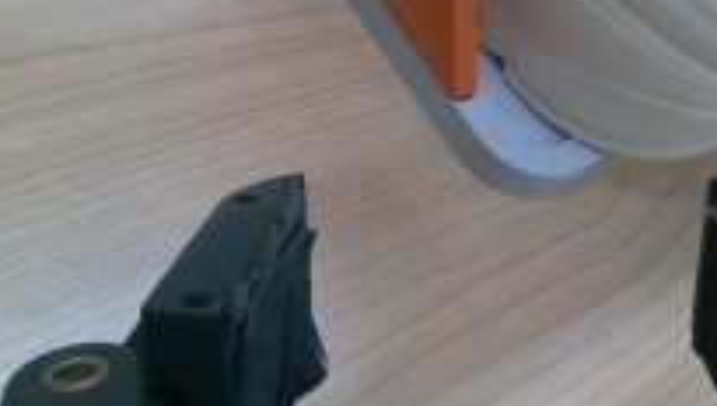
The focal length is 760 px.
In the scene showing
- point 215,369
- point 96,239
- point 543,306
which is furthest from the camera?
point 543,306

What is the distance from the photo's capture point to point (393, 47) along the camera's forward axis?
0.20 m

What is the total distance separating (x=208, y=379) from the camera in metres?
0.07

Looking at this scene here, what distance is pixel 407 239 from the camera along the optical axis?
18.5 centimetres

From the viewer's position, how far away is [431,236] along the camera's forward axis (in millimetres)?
187

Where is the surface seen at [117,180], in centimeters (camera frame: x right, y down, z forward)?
(-5.2, -0.5, 17.3)

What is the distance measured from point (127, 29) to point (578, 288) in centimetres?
12.9

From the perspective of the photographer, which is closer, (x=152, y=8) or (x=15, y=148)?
(x=15, y=148)

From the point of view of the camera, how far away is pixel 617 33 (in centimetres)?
16.9

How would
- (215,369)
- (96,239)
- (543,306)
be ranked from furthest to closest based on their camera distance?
1. (543,306)
2. (96,239)
3. (215,369)

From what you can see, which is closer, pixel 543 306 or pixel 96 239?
pixel 96 239

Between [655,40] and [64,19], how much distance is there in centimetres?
13.8

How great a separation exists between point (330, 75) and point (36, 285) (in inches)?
3.43

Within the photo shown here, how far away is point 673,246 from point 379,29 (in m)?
0.10

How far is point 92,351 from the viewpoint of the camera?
2.95 inches

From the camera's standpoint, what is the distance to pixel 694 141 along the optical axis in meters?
0.18

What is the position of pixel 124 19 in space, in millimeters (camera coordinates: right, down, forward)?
(-56, -45, 192)

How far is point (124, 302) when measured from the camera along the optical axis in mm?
161

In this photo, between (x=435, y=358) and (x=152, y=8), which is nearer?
(x=435, y=358)

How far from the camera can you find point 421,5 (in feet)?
0.61

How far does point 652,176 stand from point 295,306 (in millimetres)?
152

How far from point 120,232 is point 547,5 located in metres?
0.11

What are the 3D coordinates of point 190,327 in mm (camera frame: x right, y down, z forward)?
(-16, 12, 73)
